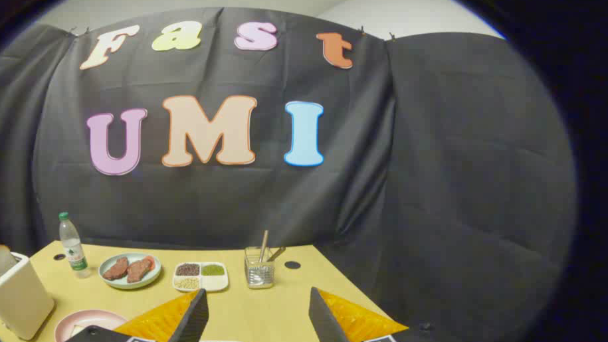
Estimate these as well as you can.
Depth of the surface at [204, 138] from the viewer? approximately 76.6 centimetres
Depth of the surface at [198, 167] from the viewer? approximately 76.1 centimetres
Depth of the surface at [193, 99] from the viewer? approximately 74.7 centimetres
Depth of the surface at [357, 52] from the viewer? approximately 95.4 centimetres
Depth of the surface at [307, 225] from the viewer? approximately 88.0 centimetres
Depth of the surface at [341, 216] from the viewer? approximately 93.6 centimetres
